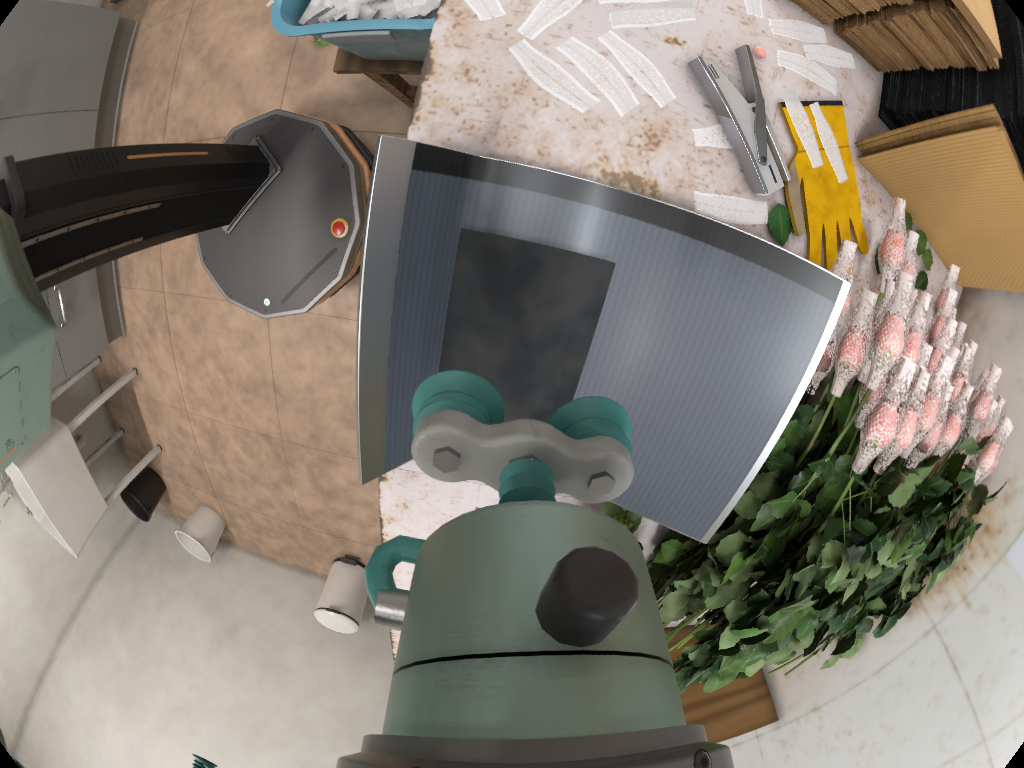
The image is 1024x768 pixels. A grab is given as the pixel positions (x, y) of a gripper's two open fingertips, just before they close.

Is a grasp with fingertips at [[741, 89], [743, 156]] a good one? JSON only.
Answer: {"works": false, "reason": "too_narrow"}

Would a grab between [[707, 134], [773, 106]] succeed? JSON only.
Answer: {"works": true}

